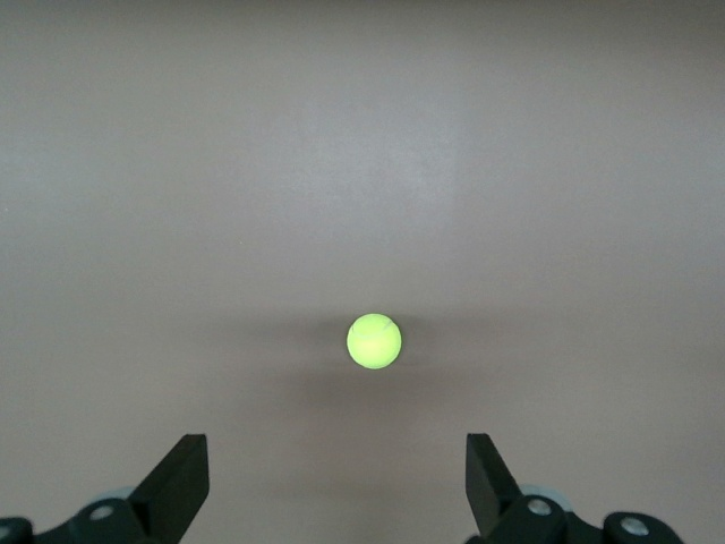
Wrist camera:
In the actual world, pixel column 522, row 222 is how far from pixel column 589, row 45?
21.6 cm or so.

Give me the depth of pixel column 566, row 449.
Estimated at 56.3 cm.

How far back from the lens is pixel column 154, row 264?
The depth is 55.1 cm.

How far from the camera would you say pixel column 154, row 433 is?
Estimated at 57.7 cm.

